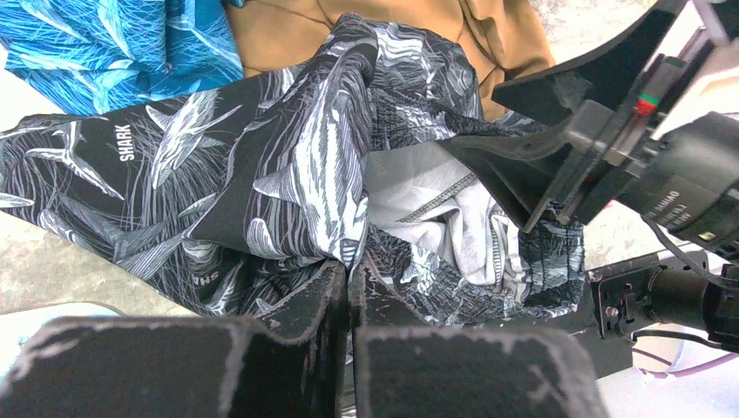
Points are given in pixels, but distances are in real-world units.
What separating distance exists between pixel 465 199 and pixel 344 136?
6.97 inches

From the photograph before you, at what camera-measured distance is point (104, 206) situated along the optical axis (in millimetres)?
191

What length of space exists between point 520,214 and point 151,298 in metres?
0.26

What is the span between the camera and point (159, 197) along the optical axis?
0.19 metres

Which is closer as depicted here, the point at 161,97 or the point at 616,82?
the point at 616,82

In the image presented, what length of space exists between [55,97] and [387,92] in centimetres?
22.0

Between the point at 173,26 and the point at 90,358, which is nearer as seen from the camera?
the point at 90,358

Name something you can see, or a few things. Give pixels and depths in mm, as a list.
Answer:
- shorts (261, 174): 151 mm

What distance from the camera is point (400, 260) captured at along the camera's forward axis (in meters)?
0.24

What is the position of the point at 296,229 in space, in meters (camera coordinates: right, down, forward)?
(-0.026, 0.007, 0.137)

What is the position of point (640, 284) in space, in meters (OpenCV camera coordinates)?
(0.320, 0.086, 0.436)

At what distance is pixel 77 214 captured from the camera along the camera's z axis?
0.19 metres

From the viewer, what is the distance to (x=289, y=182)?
0.14 metres

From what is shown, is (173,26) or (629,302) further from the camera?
(629,302)

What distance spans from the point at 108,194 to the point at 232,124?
0.236 feet

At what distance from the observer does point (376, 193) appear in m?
0.29

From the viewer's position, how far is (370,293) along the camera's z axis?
97 mm

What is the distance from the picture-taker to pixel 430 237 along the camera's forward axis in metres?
0.29
